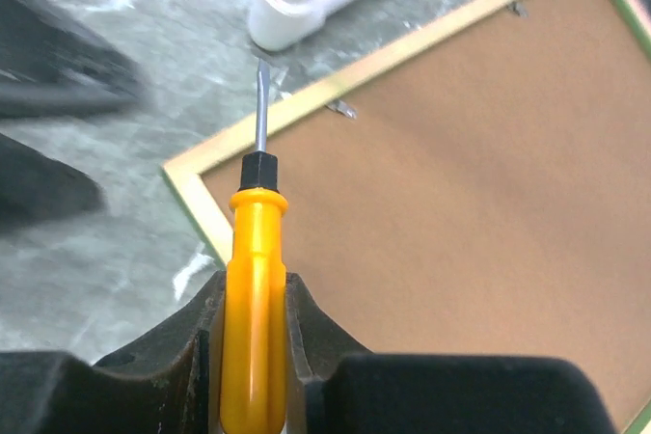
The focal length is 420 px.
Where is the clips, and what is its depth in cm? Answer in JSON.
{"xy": [339, 110], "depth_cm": 27.8}
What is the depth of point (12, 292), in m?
0.22
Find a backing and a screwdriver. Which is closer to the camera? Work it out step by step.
Backing: pixel (455, 193), depth ~ 29.1 cm
Screwdriver: pixel (254, 242), depth ~ 12.3 cm
Comparison: 12.3 < 29.1
Answer: screwdriver
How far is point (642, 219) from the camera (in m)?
0.34
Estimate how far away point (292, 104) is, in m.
0.26
